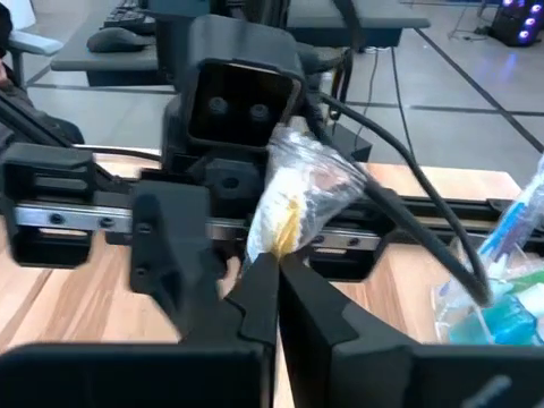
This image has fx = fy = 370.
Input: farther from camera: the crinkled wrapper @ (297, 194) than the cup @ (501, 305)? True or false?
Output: false
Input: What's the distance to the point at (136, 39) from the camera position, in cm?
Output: 77.5 cm
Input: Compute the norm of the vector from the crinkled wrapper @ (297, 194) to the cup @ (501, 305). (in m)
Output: 0.306 m
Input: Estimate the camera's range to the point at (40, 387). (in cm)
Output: 3.3 cm
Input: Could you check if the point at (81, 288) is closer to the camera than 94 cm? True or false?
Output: true
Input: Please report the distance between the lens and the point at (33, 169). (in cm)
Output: 13.2 cm
